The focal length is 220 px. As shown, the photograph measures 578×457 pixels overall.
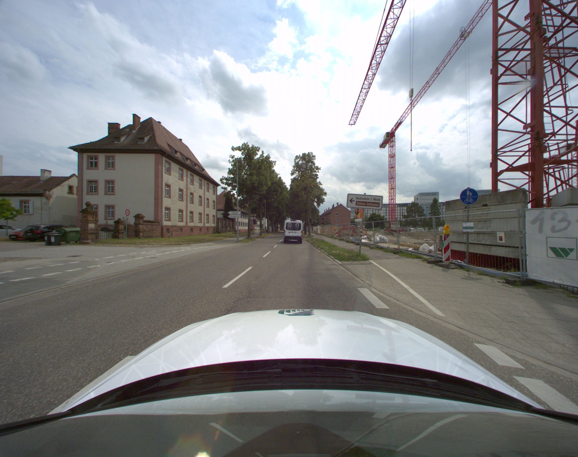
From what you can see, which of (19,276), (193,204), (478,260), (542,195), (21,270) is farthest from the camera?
(193,204)

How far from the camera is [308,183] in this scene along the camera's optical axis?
120 feet

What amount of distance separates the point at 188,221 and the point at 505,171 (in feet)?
129

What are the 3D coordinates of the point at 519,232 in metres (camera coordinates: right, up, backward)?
(5.99, -0.14, -5.73)

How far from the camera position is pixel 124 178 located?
28.8m

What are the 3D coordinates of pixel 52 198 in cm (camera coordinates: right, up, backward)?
(-3237, 385, -2909)

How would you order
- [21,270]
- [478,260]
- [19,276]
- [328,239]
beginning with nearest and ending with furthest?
1. [19,276]
2. [21,270]
3. [478,260]
4. [328,239]

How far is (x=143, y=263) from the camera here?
9.54m

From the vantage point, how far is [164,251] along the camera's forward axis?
1403 cm

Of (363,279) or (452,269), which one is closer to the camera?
(363,279)

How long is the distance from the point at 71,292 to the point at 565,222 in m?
11.9

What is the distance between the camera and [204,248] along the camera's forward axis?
16430 millimetres

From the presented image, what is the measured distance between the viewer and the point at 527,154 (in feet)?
29.3

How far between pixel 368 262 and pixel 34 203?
42.5 meters

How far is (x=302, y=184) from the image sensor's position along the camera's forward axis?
35909mm

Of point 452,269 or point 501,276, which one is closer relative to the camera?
point 501,276

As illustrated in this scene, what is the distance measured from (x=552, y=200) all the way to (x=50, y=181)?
5065cm

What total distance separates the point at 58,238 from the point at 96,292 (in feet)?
60.9

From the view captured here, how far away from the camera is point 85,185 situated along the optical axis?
1134 inches

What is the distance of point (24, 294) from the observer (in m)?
5.22

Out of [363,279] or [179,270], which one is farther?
[179,270]

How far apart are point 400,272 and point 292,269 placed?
12.4 feet

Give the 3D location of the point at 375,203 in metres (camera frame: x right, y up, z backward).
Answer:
(4.14, 1.19, -10.84)
